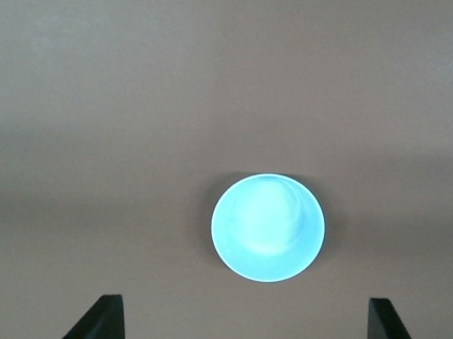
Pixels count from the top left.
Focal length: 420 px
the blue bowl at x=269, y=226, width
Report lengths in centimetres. Around 12.3 cm, I'd say.
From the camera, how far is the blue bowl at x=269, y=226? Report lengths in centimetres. Roughly 48.3 cm.
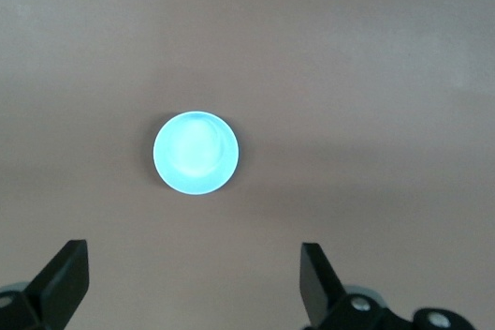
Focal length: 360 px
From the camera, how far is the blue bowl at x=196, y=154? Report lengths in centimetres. Roughly 55.3 cm.
